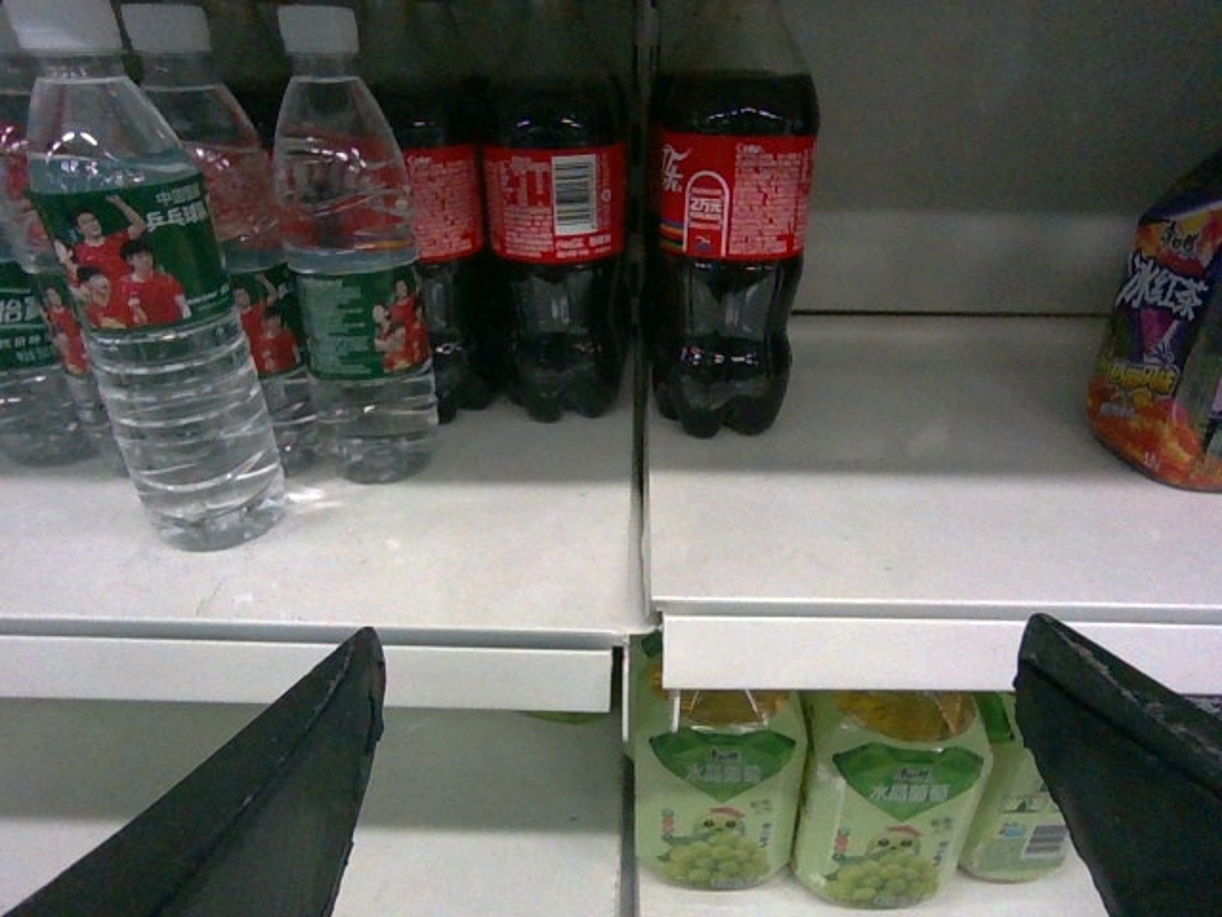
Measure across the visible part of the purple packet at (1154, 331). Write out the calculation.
Physical span ≈ 14.0 cm
Edges: (1154, 205), (1154, 478)
Span in the image = 478 - 205 = 273 px
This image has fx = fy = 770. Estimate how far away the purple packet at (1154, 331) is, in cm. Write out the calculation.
Depth = focal length × physical span / span in the image = 770 × 14.0 / 273 = 39.5 cm
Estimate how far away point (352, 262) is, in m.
0.351
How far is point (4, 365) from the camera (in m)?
0.390
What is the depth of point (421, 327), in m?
0.391
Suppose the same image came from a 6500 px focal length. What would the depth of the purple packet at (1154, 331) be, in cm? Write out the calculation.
Depth = focal length × physical span / span in the image = 6500 × 14.0 / 273 = 333.3 cm
